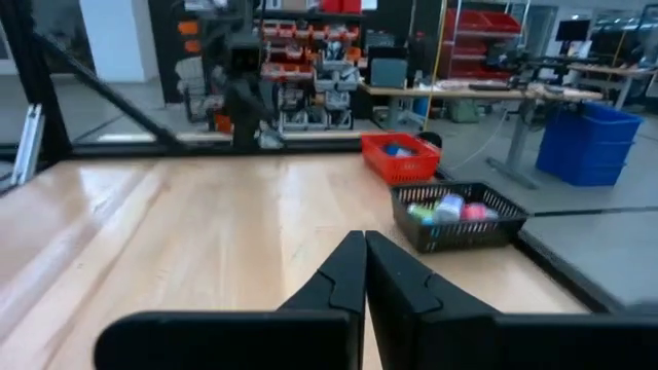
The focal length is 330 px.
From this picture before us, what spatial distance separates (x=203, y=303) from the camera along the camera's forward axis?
324 mm

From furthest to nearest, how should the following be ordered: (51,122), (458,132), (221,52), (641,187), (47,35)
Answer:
(458,132)
(641,187)
(51,122)
(47,35)
(221,52)

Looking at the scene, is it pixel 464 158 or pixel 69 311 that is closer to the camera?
pixel 69 311

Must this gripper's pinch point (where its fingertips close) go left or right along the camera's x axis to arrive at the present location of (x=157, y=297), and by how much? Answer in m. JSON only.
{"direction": "left", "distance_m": 0.183}

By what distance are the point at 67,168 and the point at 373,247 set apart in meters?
0.735

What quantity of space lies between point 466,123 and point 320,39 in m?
2.686

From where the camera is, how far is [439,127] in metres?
3.867

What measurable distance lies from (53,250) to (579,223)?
8.185ft

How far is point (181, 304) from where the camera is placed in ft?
1.056

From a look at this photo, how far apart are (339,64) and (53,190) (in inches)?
69.53

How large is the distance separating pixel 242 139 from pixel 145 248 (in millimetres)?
344

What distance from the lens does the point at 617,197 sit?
7.834ft

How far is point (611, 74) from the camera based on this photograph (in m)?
3.856

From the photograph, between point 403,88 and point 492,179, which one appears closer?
point 403,88

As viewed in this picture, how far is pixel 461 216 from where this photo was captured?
42.7cm

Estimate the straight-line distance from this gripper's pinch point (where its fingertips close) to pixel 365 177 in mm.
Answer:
521

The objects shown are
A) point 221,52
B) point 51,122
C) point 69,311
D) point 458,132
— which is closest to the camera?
point 69,311

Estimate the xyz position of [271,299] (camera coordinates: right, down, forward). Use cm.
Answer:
(-5.9, 11.3, 33.3)

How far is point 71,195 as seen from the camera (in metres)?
0.518

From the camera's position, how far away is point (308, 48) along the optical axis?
202.9 centimetres

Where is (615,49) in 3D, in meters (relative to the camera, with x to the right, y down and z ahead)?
(3.145, -1.512, 3.679)

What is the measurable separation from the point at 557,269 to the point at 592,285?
0.108 feet

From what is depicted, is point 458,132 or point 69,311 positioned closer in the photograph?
point 69,311

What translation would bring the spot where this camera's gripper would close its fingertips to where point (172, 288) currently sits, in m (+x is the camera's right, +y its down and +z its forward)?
(-0.174, 0.086, 0.233)

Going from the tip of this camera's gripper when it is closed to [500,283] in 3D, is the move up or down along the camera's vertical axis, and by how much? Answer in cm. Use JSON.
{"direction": "down", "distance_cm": 8.8}

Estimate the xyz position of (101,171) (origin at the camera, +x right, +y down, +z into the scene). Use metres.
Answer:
(-0.424, -0.028, 0.611)

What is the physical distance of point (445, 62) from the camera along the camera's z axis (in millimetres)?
3886
